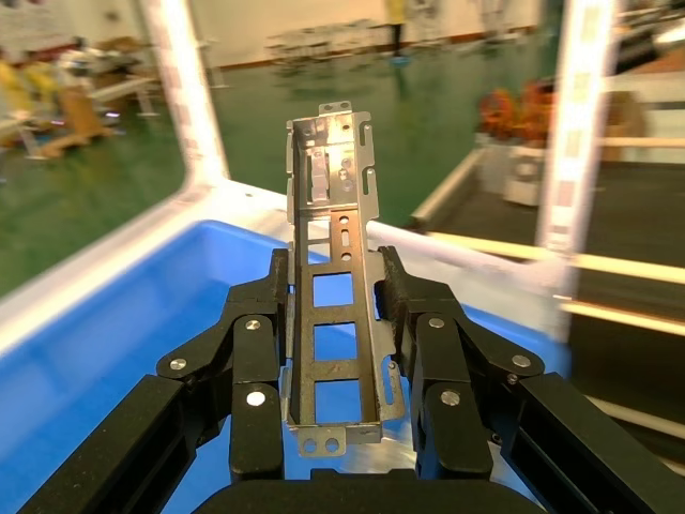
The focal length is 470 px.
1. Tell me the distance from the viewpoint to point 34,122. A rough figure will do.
Looks like 4366 mm.
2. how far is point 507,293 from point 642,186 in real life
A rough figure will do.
roughly 1016 mm
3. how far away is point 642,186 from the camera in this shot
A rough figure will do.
Estimated at 1291 mm.
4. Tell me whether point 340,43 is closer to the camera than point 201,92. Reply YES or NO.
NO
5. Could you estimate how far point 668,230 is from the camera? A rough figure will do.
1098 mm or so.
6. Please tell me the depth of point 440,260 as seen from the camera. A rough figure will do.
Approximately 554 mm.
